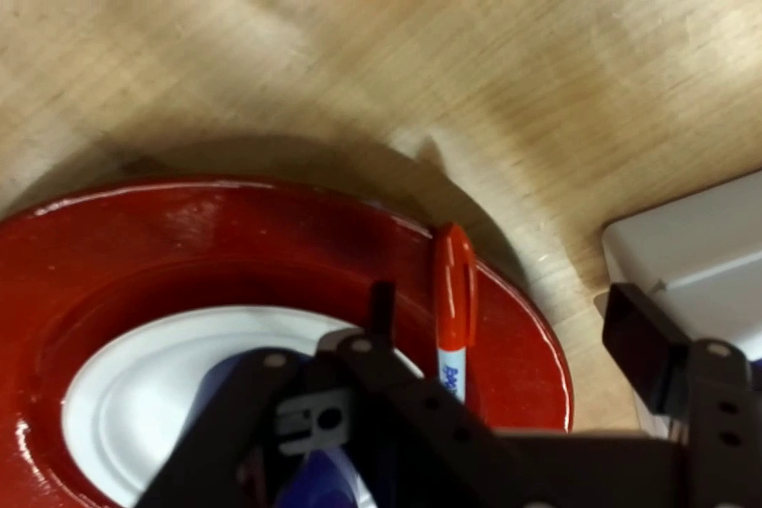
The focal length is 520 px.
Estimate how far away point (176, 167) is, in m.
0.164
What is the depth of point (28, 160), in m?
0.159
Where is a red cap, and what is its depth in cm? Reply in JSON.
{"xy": [456, 288], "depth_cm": 16.4}
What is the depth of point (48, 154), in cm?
15.8
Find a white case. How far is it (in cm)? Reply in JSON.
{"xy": [756, 239], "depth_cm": 15.2}
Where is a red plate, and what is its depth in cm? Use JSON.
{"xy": [170, 219], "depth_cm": 15.2}
